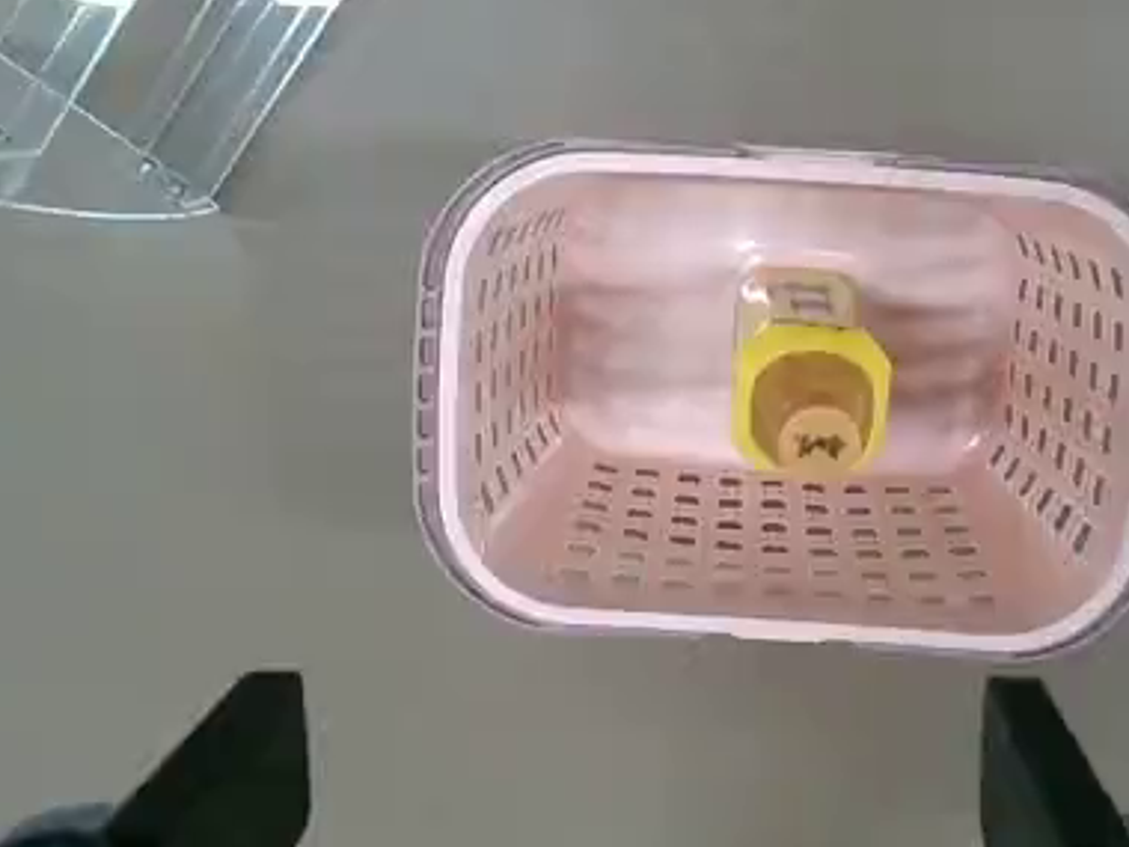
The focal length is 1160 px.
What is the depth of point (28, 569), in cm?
65.3
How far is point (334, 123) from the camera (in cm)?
60.6
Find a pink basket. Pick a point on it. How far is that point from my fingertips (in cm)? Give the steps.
Where the fingertips would meet: pixel (651, 694), depth: about 15.6 cm
Pink basket: pixel (592, 497), depth: about 57.5 cm
Ahead = object depth - fingertip depth = 57.5 - 15.6 = 41.9 cm
Right of the fingertips: about -5.1 cm
Down from the fingertips: about 3.8 cm
Straight-line distance = sqrt(ahead^2 + right^2 + down^2) = sqrt(41.9^2 + (-5.1)^2 + 3.8^2) = 42.4 cm
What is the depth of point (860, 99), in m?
0.60
